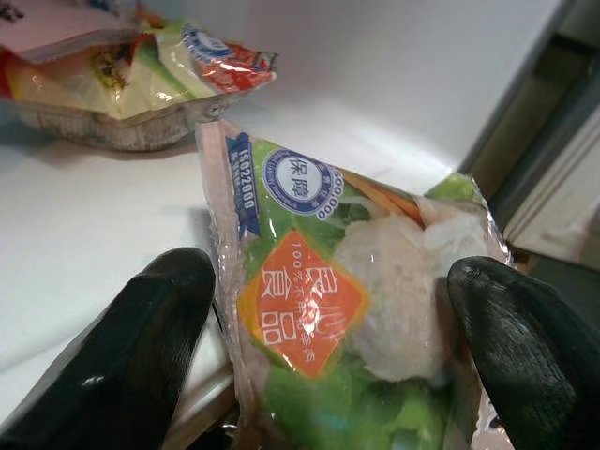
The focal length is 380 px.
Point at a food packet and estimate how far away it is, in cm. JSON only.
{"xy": [136, 96], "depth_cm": 14.0}
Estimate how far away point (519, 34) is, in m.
0.201
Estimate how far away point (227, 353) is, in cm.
10.0
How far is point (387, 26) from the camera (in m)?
0.238
